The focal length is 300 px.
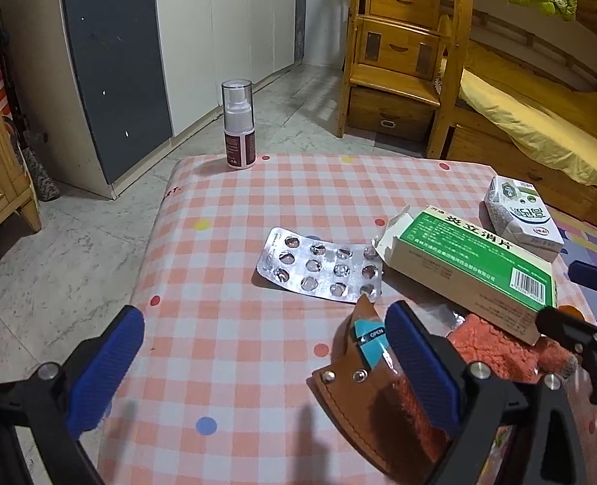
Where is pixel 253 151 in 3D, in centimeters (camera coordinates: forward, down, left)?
(32.1, -10.0, 4.9)

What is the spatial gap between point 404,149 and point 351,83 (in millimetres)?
384

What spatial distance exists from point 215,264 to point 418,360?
0.175m

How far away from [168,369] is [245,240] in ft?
0.403

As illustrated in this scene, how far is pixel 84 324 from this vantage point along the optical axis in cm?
59.1

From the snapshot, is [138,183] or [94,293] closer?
[94,293]

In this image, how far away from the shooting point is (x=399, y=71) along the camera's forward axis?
4.291 feet

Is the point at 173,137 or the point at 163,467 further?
the point at 173,137

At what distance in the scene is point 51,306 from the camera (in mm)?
600

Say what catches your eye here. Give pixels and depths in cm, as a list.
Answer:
- pink checked tablecloth (235, 336): 18.7 cm

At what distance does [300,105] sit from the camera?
62.47 inches

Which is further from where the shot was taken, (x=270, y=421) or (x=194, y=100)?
(x=194, y=100)

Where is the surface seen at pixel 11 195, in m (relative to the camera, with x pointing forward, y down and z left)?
(0.604, -0.134, 0.879)

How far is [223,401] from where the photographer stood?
15.5cm

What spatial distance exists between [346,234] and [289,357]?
123mm

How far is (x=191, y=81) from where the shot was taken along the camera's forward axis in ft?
3.598

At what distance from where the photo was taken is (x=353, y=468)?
0.431 feet

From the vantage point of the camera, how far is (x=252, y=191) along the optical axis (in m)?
0.296
